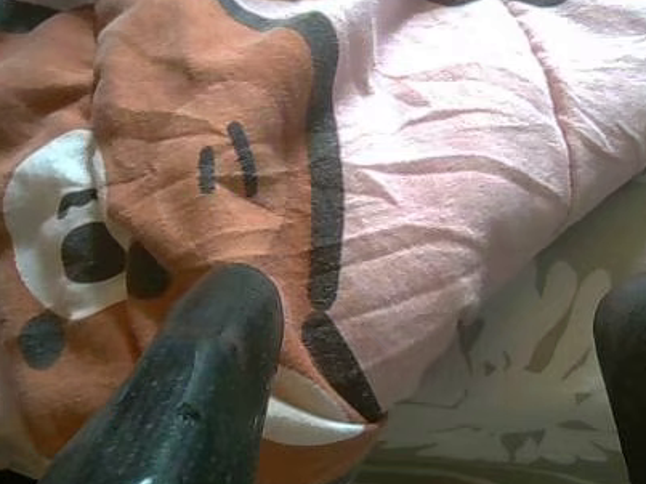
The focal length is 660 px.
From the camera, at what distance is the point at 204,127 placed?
0.570ft

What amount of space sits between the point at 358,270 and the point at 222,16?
8.8cm

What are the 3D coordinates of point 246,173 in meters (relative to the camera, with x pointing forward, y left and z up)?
(0.169, 0.020, 0.017)

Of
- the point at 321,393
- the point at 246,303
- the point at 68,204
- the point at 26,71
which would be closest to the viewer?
the point at 246,303

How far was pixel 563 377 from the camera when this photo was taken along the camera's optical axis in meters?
0.202

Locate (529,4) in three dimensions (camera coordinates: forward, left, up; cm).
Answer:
(19.7, -6.4, 7.4)

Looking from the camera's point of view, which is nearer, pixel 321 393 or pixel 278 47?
pixel 321 393

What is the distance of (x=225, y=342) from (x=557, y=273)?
150 millimetres

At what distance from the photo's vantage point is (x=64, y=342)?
0.180 m

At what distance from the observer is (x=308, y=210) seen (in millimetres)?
169

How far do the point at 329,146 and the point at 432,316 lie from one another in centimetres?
5.3

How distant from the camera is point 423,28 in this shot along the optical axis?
19.5 centimetres

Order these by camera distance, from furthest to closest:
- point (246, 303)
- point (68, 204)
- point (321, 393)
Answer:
point (68, 204) → point (321, 393) → point (246, 303)

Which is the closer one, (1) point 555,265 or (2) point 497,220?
(2) point 497,220

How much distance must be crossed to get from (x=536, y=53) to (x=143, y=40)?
0.114m

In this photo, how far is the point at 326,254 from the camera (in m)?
0.166

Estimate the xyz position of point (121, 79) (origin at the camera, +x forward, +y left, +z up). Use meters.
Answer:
(0.186, 0.056, 0.045)

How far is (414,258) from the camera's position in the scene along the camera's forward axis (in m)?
0.165

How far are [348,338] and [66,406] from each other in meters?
0.079

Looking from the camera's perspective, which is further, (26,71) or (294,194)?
(26,71)

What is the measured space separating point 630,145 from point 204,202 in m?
0.122

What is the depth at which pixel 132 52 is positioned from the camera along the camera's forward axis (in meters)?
0.191

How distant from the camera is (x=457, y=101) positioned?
0.593 feet
